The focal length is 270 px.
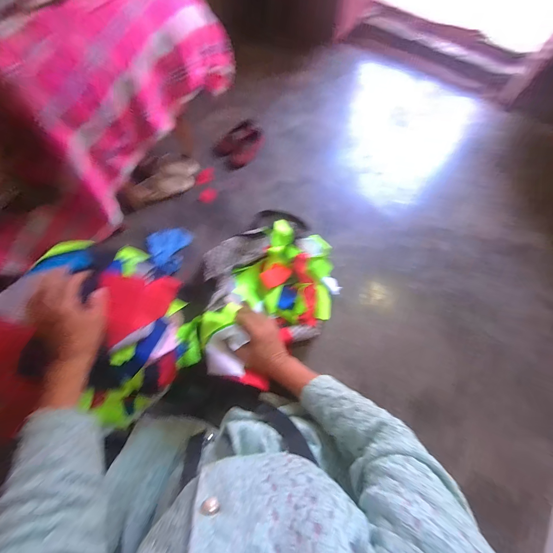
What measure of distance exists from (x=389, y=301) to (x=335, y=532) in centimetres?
89.3

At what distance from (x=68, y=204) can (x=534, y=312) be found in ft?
5.283

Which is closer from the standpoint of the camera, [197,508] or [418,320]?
[197,508]

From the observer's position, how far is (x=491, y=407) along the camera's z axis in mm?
972

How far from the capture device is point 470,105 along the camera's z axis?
1382 millimetres

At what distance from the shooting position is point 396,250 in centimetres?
107.6

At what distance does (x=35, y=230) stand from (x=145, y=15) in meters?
0.605

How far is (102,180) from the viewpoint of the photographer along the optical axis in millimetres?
741

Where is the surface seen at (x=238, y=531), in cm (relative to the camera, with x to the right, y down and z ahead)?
(-3.3, 21.9, 23.1)

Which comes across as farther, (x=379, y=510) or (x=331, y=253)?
(x=331, y=253)

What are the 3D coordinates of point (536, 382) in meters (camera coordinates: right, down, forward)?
(0.912, 0.372, 0.944)

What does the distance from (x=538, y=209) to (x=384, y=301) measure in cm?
122.3

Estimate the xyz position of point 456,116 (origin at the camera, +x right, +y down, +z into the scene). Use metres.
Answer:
(0.964, -0.857, 1.435)

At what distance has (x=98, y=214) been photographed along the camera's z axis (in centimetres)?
77.9

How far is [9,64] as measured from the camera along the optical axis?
19.79 inches

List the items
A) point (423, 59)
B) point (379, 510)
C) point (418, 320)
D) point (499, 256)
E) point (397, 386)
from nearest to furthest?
point (379, 510) < point (397, 386) < point (418, 320) < point (499, 256) < point (423, 59)

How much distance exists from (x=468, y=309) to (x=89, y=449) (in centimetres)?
112.8

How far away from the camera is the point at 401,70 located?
1.458 metres

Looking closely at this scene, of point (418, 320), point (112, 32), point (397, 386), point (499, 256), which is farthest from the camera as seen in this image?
point (499, 256)

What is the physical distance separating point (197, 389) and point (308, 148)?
3.493ft

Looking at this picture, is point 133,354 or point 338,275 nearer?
point 133,354

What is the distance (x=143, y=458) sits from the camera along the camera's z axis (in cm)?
46.7

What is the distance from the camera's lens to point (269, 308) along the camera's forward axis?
914 millimetres
